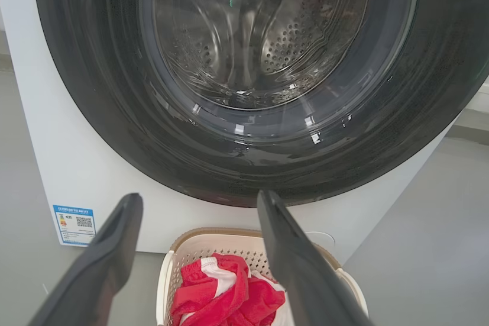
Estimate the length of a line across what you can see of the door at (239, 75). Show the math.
Actual span ≈ 50.4 cm
Edges: (60, 75), (488, 75)
Apparent span = 488 - 60 = 428 px
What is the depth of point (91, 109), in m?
0.395
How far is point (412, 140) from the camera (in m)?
0.376
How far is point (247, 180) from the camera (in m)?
0.454
